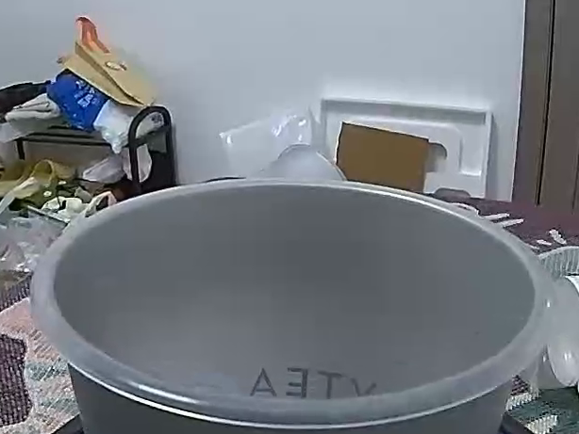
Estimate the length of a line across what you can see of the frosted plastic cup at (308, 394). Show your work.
Actual span ≈ 5.9 cm
Edges: (79, 408), (511, 382)
Span in pixels = √((511 - 79)² + (408 - 382)²) = 433 px
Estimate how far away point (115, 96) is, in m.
1.919
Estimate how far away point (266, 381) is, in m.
0.141
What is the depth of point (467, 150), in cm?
177.4
